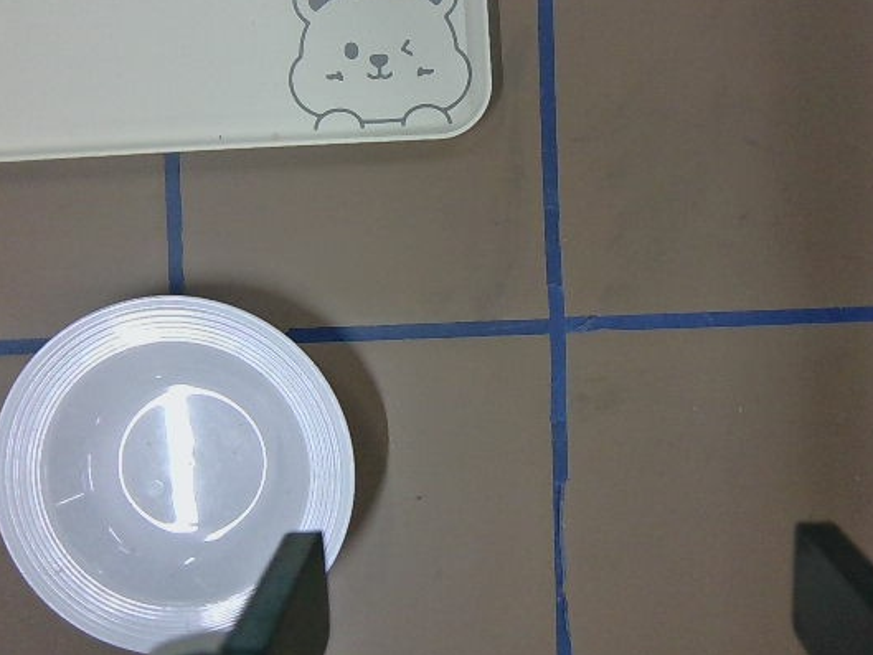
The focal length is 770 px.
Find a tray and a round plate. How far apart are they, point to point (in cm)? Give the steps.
Tray: at (155, 10), depth ≈ 48.8 cm
Round plate: at (174, 436), depth ≈ 49.2 cm
Difference across the image ≈ 27.2 cm
Depth difference = 49.2 − 48.8 = 0.4 cm
Total distance = √(difference across the image² + depth difference²) = √(27.2² + 0.4²) = 27.2 cm
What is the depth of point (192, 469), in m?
0.494
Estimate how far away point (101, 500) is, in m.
0.487
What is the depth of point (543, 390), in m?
0.500
